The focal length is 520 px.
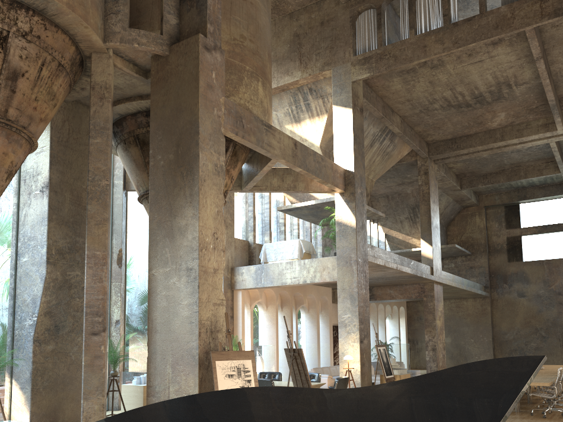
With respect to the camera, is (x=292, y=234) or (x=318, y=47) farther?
(x=292, y=234)

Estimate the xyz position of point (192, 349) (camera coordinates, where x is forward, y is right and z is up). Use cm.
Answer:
(747, -131, -203)

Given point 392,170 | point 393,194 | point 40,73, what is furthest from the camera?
point 393,194

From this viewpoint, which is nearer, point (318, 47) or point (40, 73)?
point (40, 73)

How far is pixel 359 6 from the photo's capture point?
1543cm

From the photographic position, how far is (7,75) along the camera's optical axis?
25.2 feet

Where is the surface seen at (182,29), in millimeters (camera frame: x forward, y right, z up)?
(9142, -1643, 2965)

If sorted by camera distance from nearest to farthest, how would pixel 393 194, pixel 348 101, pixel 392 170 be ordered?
pixel 348 101
pixel 392 170
pixel 393 194

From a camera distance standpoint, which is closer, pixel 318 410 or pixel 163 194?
pixel 318 410

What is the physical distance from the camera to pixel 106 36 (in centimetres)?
865

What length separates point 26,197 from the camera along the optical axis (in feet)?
33.4

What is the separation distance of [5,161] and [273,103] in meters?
10.3

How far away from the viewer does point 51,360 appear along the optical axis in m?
9.53

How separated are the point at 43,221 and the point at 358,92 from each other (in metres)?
9.33

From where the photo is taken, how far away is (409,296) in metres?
20.3

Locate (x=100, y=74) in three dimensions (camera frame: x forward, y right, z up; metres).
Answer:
(8.76, -2.91, 2.16)

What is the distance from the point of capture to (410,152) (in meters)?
21.6

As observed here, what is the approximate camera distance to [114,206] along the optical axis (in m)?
13.7

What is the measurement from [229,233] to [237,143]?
18.6 feet

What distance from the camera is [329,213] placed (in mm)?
18641

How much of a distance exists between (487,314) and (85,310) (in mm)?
24095

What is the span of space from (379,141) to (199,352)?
1362cm

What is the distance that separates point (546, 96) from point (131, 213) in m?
45.6
